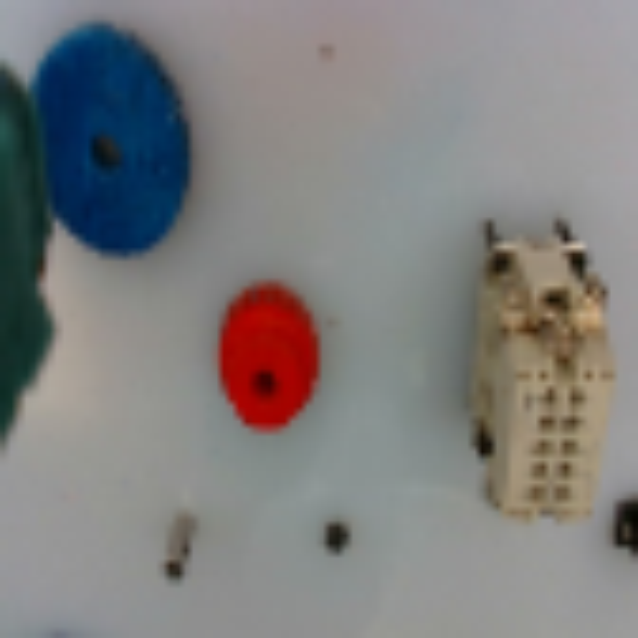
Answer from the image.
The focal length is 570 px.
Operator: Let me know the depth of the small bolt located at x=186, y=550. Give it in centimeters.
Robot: That's 40.6 centimeters.
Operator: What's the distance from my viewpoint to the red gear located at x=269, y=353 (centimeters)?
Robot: 33.6 centimeters, roughly.
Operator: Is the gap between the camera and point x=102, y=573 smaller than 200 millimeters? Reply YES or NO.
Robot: NO.
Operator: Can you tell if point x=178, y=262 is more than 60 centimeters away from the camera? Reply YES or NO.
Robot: NO.
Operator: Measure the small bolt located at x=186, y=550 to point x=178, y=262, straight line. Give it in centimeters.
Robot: That's roughly 22.0 centimeters.
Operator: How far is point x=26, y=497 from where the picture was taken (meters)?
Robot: Close to 0.421 meters.
